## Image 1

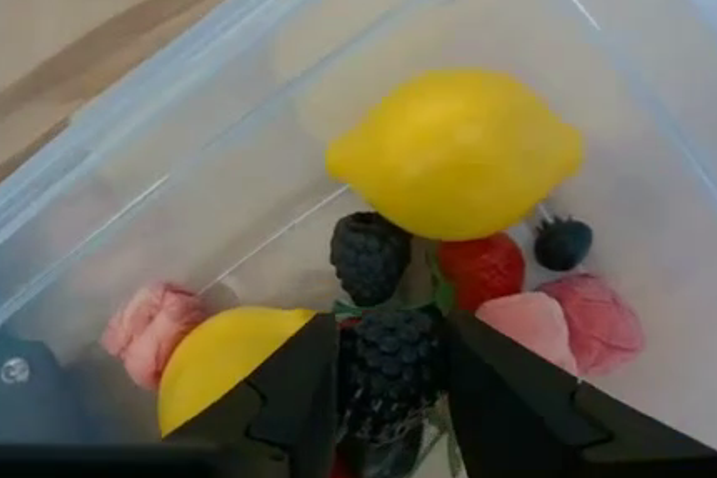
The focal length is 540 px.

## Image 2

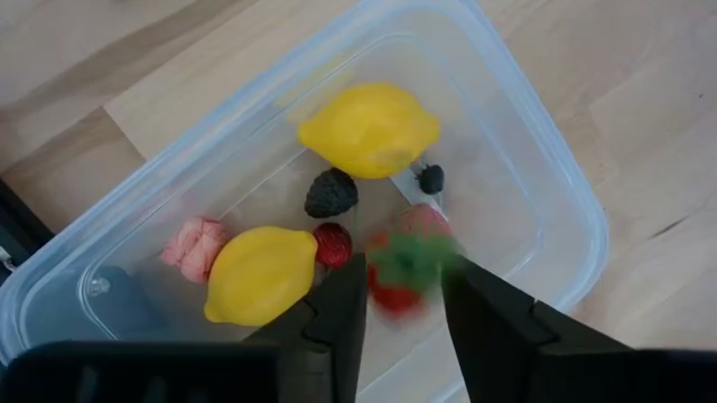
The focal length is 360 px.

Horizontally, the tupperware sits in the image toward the right.
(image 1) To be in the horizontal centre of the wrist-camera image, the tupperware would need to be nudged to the right.
